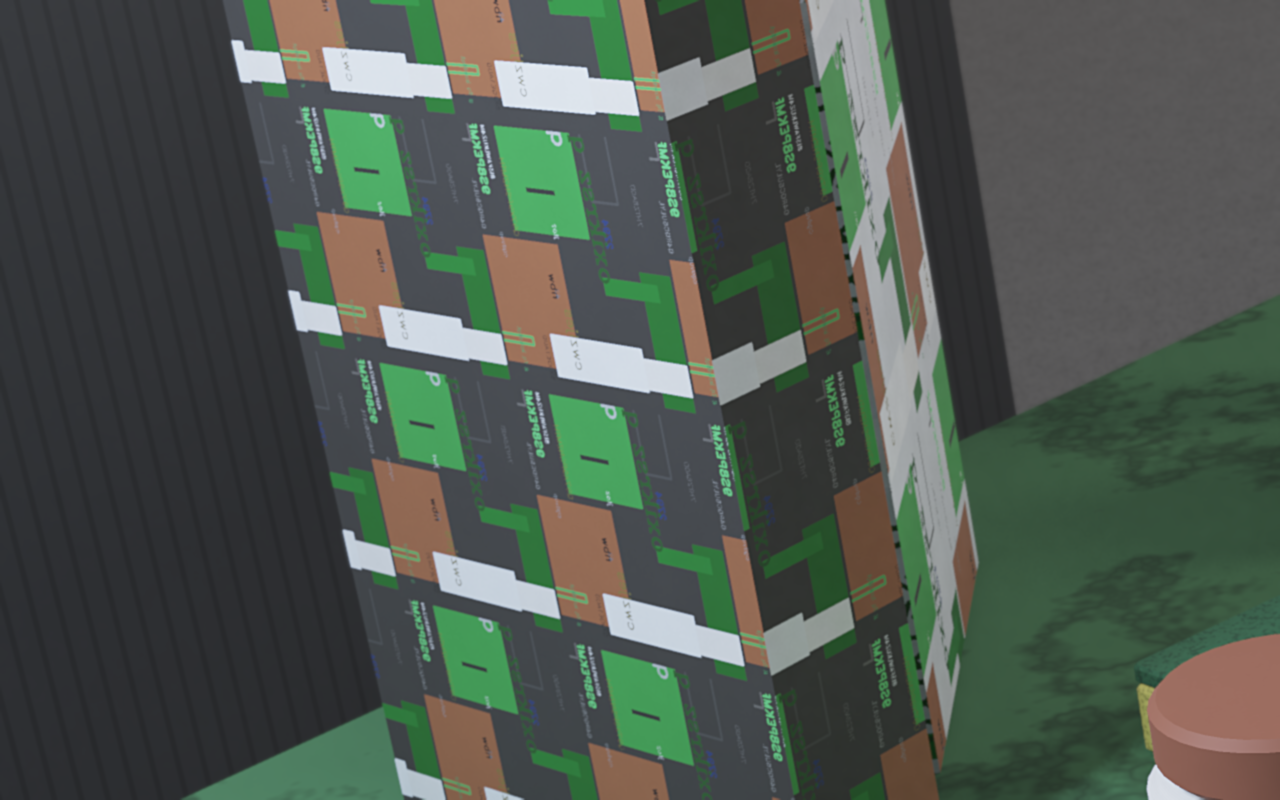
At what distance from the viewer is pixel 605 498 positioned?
0.965 meters

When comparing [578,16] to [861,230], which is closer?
[578,16]

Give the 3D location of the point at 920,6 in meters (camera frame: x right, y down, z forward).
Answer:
(0.122, -0.172, 1.553)

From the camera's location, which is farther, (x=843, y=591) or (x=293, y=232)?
(x=293, y=232)

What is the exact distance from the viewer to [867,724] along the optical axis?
96.4 centimetres

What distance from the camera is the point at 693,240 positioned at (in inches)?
35.46

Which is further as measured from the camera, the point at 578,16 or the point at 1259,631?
the point at 1259,631

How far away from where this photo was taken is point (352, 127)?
99.4cm

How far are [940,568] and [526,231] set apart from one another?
0.220m

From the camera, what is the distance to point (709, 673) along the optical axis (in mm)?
958

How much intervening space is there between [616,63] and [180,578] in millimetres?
526

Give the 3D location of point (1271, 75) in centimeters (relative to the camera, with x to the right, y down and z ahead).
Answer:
(81.9, -42.1, 461.4)

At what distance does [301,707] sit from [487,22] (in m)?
0.538

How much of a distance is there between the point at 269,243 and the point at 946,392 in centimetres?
32.2

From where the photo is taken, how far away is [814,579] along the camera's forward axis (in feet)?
3.096

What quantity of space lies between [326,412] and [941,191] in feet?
1.890

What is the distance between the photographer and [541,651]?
3.328 feet

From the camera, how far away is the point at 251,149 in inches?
53.59

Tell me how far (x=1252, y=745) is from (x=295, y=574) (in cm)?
73.3

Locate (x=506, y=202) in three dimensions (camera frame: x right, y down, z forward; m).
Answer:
(-0.036, -0.053, 0.952)

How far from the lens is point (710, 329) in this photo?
0.908 metres
